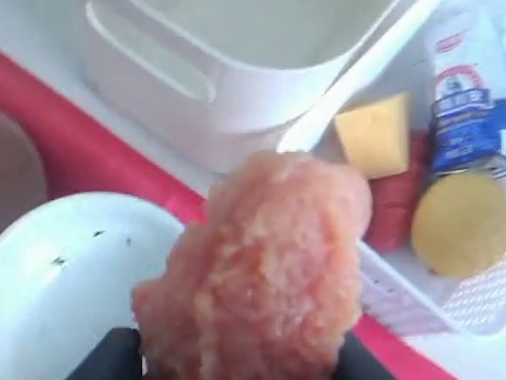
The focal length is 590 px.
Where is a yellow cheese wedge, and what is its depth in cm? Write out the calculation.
Location: (374, 132)
Edge pixels: (369, 105), (392, 174)
Apparent size = sqrt((392 - 369)**2 + (174 - 105)**2) = 73 px
Actual size ~ 4.6 cm
Distance = focal length * actual size / apparent size = 590 * 4.6 / 73 = 37.2 cm
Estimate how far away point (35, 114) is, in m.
0.39
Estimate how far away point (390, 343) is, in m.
0.36
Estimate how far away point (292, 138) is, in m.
0.32
